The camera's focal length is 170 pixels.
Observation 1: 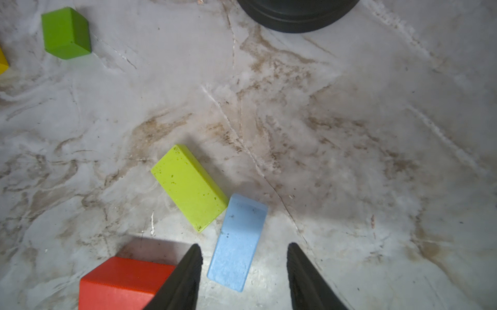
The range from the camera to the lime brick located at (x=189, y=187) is 132 mm.
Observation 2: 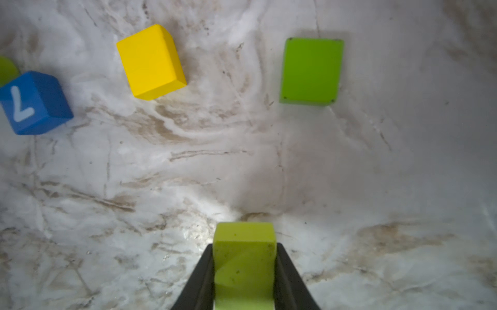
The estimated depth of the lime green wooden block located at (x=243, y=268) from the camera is 82 mm.
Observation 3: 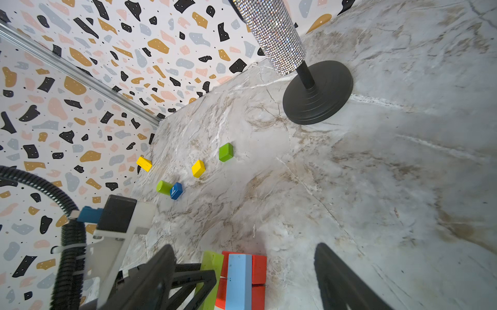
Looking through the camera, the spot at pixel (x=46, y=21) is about 506 mm away.
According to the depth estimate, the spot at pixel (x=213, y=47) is 503 mm from the camera.
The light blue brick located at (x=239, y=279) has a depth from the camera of 206 mm.
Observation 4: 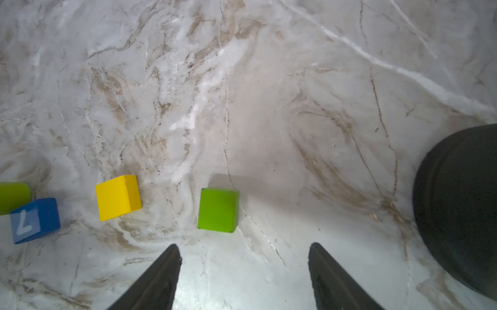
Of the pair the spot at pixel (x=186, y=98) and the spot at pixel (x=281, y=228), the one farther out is the spot at pixel (x=186, y=98).
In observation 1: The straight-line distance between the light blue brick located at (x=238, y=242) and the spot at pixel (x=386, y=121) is 139 mm.
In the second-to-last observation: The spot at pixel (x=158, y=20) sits 459 mm from the camera.
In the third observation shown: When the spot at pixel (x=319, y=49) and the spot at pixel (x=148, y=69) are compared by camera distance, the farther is the spot at pixel (x=148, y=69).
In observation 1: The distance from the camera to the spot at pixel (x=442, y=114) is 126 mm.
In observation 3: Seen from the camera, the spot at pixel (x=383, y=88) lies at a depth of 235 mm.
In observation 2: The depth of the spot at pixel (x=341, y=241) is 116 mm.
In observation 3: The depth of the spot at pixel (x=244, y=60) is 517 mm.
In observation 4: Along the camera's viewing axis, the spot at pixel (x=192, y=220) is 153 mm out.
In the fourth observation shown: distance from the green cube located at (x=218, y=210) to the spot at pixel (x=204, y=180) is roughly 31 mm
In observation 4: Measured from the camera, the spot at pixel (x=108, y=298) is 154 mm away.
